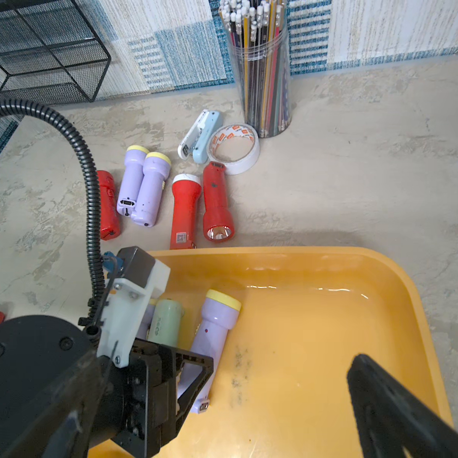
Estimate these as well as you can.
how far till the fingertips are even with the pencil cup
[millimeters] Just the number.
353

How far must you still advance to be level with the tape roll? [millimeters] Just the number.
417

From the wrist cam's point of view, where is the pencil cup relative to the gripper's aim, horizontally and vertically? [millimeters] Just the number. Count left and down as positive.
-47, -113

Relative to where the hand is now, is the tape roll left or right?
right

